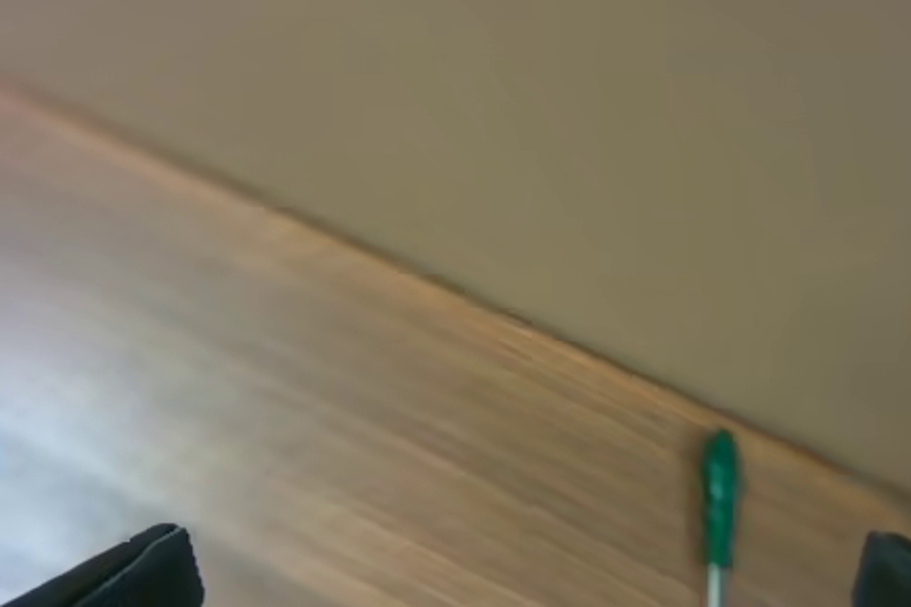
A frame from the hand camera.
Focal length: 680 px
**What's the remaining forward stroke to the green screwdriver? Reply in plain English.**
Around 235 mm to go.

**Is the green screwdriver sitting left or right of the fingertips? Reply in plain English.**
Right.

